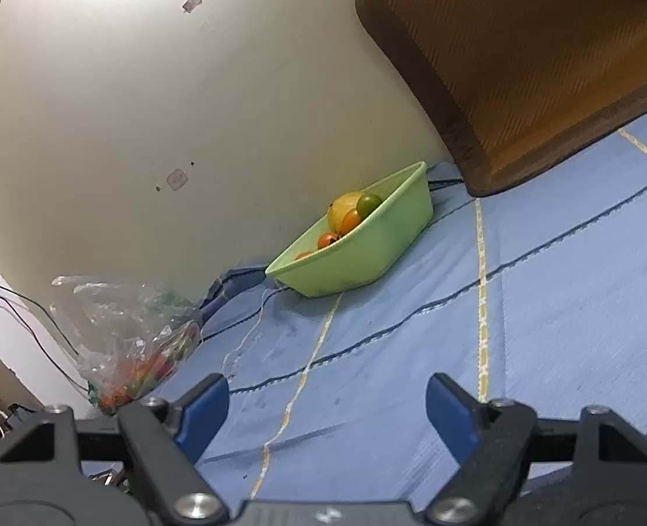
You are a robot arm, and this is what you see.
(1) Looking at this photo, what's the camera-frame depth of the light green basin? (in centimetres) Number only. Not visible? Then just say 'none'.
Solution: 38
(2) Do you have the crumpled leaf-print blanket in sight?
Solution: nope
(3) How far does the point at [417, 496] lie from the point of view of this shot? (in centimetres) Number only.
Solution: 17
